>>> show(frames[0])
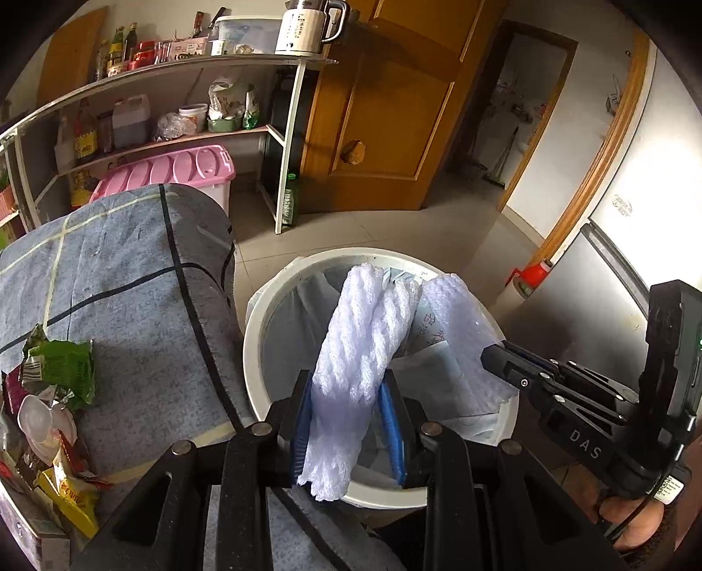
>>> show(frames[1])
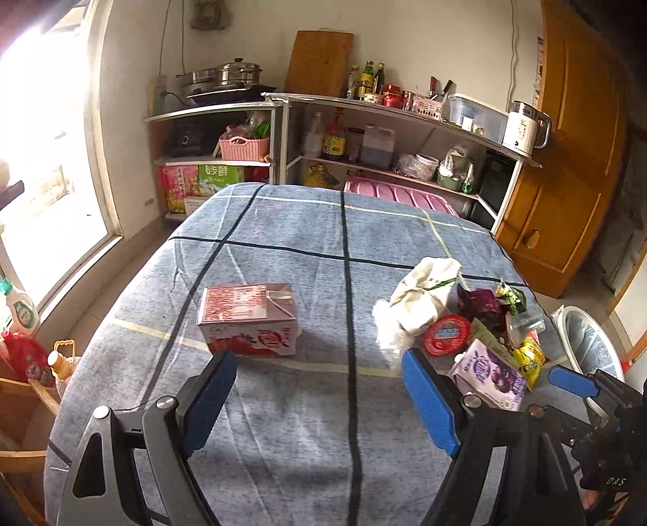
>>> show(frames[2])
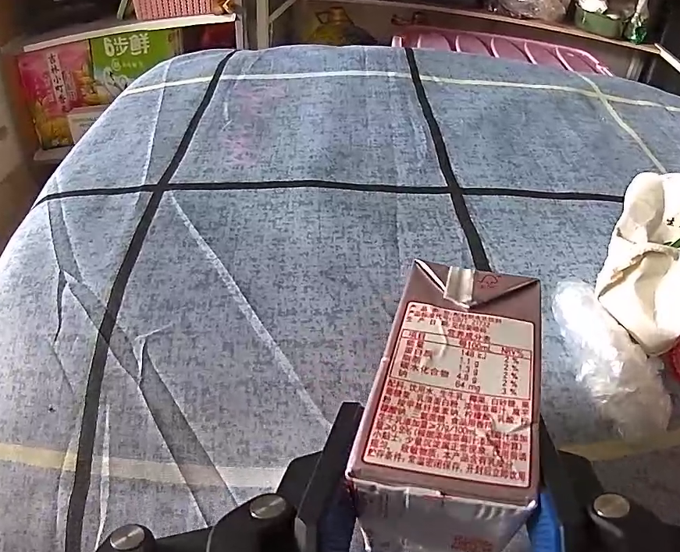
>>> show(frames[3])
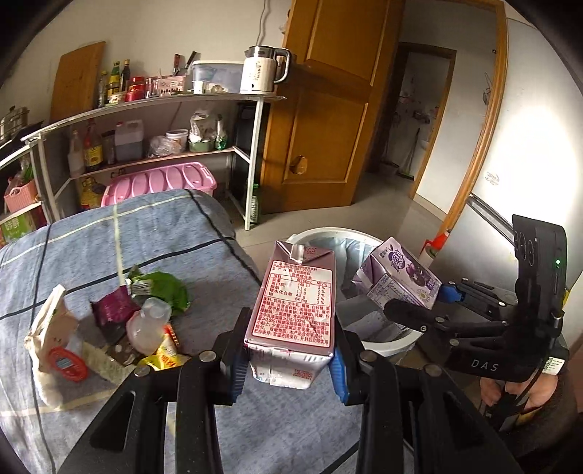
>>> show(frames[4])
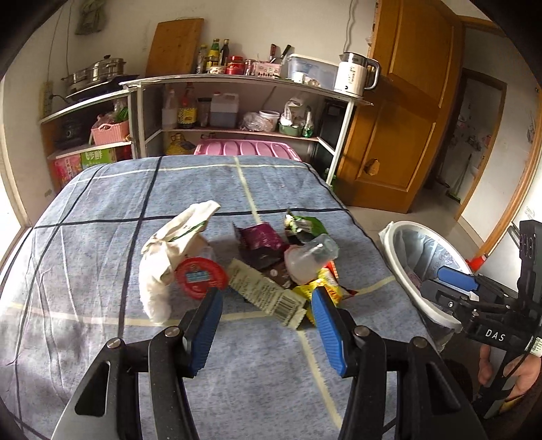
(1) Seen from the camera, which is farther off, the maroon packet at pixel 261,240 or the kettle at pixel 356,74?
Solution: the kettle
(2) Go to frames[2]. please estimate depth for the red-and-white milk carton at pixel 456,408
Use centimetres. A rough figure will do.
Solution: 10 centimetres
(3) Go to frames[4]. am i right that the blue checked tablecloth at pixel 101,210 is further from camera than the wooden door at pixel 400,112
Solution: no
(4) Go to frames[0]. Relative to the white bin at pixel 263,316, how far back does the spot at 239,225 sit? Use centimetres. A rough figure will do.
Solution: 87 centimetres
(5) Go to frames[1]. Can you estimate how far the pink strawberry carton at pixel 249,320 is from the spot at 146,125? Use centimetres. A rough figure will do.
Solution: 133 centimetres
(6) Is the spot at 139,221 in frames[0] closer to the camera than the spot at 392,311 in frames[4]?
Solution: no
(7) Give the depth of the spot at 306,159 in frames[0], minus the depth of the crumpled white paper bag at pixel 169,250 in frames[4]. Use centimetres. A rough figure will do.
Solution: 85 centimetres
